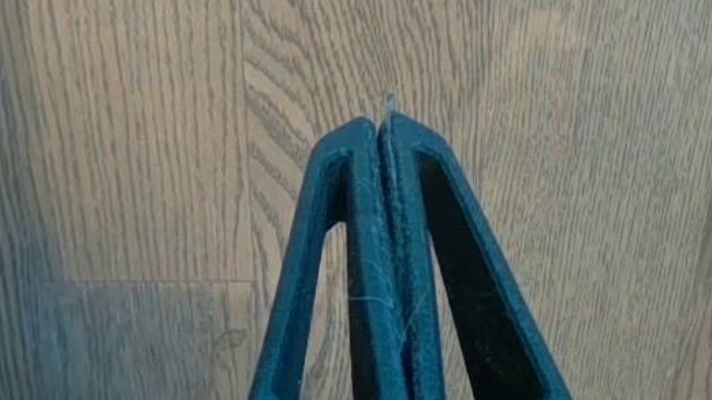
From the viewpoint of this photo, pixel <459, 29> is 44 cm away.
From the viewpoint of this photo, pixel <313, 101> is 46 cm away.
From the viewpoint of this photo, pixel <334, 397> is 53 cm away.
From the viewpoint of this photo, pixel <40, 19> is 44 cm away.
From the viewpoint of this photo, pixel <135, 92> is 46 cm away.
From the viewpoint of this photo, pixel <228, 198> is 48 cm away.
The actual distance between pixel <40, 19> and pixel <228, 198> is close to 14 cm.
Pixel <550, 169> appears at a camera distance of 47 cm.
